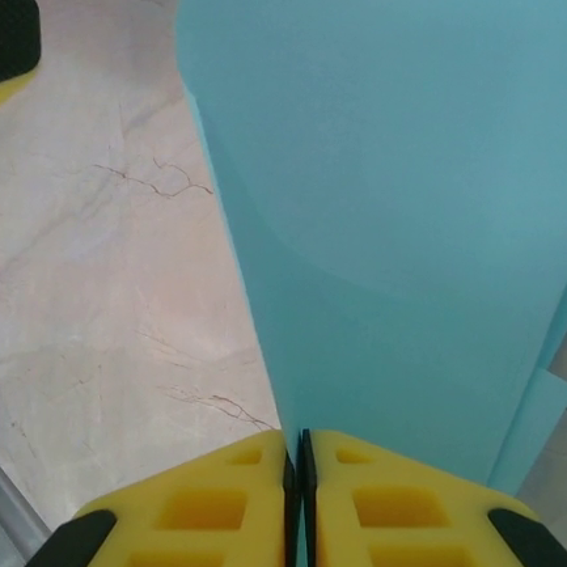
whats the distance gripper tips -> the plain turquoise-cyan paper at (418,109)
A rough figure will do.
Roughly 9 cm.
